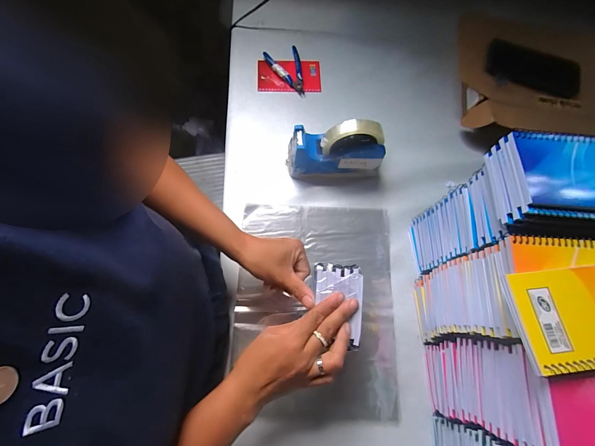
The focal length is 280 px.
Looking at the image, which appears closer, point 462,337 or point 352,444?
point 462,337

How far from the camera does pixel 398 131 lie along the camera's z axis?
54.5 cm

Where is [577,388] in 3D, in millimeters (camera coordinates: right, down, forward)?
(227, 134, 224)

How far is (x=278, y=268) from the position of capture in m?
0.345

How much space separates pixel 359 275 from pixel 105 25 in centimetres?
113.2

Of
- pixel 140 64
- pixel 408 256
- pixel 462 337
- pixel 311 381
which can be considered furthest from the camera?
pixel 140 64

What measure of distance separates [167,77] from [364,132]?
95.6 centimetres

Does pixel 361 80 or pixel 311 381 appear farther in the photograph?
pixel 361 80

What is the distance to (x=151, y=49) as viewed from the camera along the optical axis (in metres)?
0.952

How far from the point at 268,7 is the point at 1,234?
645mm

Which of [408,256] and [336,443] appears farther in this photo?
[408,256]

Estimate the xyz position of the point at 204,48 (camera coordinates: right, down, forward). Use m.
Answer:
(-0.303, -0.567, 0.899)

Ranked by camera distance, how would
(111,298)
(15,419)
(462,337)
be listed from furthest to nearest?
1. (462,337)
2. (111,298)
3. (15,419)

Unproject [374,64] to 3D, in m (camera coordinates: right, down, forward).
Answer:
(0.159, -0.329, 0.572)

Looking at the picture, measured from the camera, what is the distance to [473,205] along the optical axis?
1.123 feet

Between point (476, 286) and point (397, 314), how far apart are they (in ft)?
0.535

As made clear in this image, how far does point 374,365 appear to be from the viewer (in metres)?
0.427

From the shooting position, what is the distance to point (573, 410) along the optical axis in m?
0.219

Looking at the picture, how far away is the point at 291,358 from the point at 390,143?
433 millimetres

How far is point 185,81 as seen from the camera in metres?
1.049

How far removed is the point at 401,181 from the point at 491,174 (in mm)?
210

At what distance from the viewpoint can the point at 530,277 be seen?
0.244m

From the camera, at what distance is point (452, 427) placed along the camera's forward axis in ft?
1.201
